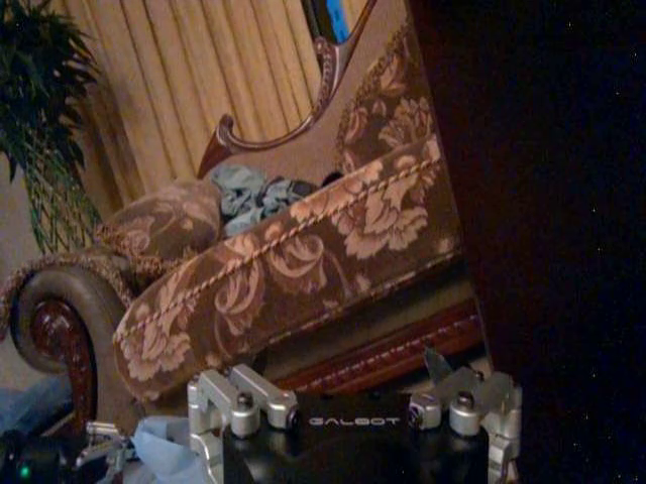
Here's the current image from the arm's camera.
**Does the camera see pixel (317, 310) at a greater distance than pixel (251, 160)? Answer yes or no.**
no

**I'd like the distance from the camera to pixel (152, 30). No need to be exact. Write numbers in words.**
two hundred twenty-eight centimetres

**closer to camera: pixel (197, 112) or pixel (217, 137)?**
pixel (217, 137)

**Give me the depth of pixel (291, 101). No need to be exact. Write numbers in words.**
two hundred twenty-eight centimetres

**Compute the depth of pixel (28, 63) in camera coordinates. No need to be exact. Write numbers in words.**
one hundred seventy-three centimetres

